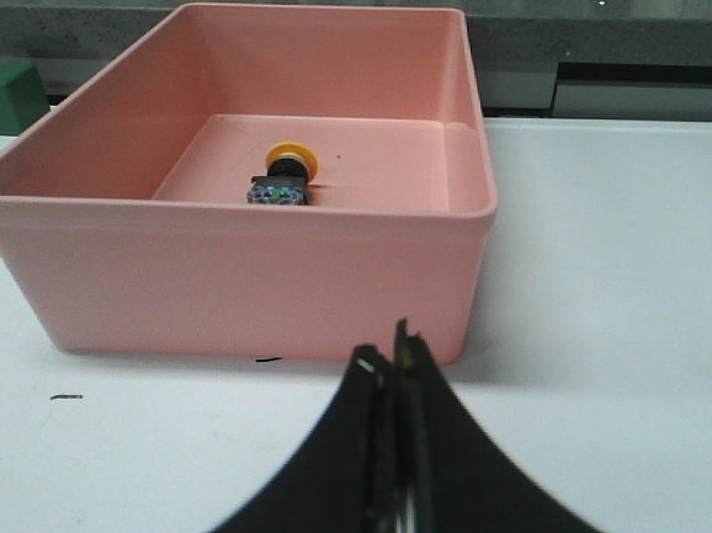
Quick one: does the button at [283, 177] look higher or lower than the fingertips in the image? higher
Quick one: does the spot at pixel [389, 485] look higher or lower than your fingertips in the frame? lower
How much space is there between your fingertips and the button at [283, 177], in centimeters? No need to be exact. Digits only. 31
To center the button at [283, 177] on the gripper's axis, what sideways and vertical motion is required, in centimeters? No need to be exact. left by 7, down by 5
